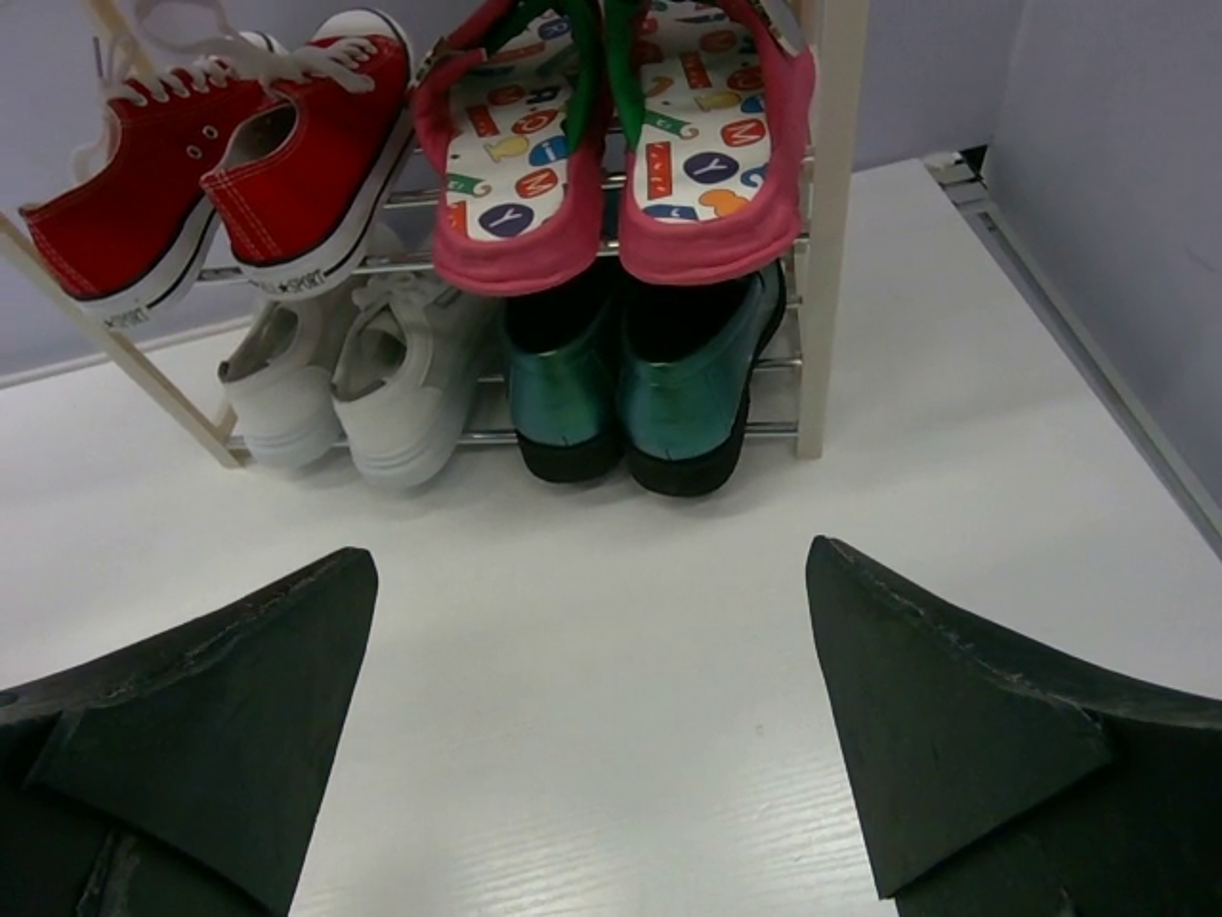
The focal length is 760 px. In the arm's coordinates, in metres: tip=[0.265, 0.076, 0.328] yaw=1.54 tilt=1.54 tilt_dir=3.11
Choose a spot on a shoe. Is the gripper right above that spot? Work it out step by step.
Shoe: pixel (694, 339)
Where the gripper would land: (725, 864)
Offset right in the image: about 0.019 m (as if seen from straight overhead; perspective puts the point's pixel left of the landing spot)
Offset up in the image: about 0.241 m
Image right, in the arm's axes = (cos(yaw), sin(yaw)) = (cos(1.54), sin(1.54)) = (0.031, 1.000)
Image up, in the arm's axes = (-sin(yaw), cos(yaw)) = (-1.000, 0.031)
Move = offset right * image right + offset up * image up = 0.019 * (0.031, 1.000) + 0.241 * (-1.000, 0.031) = (-0.240, 0.026) m
New position = tip + move = (0.265, 0.076) + (-0.240, 0.026) = (0.025, 0.102) m
Distance to move = sqrt((-0.240)^2 + 0.026^2) = 0.241 m
Lined up (within 0.02 m)? 0.241 >= 0.02, so no
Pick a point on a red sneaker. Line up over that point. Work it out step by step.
Red sneaker: pixel (308, 172)
Where the gripper would land: (725, 864)
Offset right in the image: about -0.157 m
Offset up in the image: about 0.270 m
Image right, in the arm's axes = (cos(yaw), sin(yaw)) = (cos(1.54), sin(1.54)) = (0.031, 1.000)
Image up, in the arm's axes = (-sin(yaw), cos(yaw)) = (-1.000, 0.031)
Move = offset right * image right + offset up * image up = -0.157 * (0.031, 1.000) + 0.270 * (-1.000, 0.031) = (-0.275, -0.149) m
New position = tip + move = (0.265, 0.076) + (-0.275, -0.149) = (-0.010, -0.073) m
Distance to move = sqrt((-0.275)^2 + (-0.149)^2) = 0.313 m
Lined up before the move (within 0.02 m)? 0.313 >= 0.02, so no
